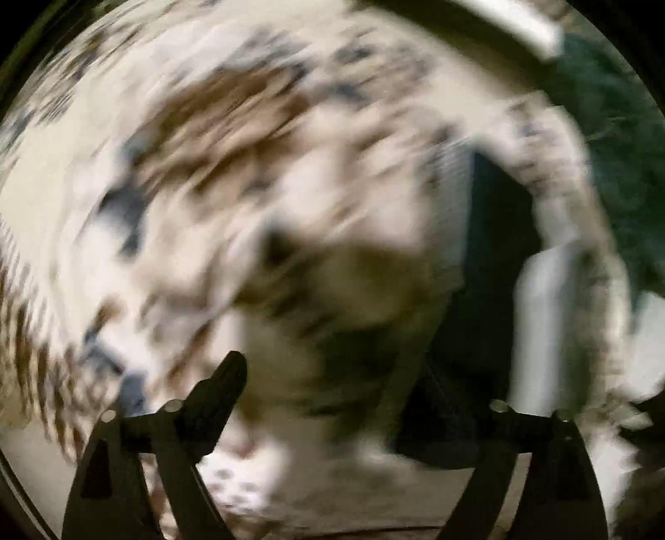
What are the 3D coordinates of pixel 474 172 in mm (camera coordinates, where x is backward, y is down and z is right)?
(-201, -111, 137)

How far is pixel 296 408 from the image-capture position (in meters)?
0.154

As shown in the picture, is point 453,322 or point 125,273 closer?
point 125,273

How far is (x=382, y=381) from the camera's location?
167 mm

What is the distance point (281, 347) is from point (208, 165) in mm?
137

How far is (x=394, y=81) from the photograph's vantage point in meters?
0.194

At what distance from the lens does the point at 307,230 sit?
165mm

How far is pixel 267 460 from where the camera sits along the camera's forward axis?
0.474 feet

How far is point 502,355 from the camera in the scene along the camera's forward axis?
181 millimetres

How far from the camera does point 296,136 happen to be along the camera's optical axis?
16.8 centimetres

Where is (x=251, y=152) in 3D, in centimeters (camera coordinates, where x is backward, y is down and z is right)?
(-16.1, -9.8, -5.8)

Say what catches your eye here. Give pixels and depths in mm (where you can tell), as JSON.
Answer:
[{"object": "bedspread", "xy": [249, 166], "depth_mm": 160}, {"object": "dark teal cloth", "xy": [615, 146]}]

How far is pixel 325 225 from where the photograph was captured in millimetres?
168

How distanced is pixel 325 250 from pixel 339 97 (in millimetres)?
142

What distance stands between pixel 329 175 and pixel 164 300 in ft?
0.465

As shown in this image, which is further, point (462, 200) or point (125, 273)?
point (462, 200)

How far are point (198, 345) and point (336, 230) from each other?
118 millimetres
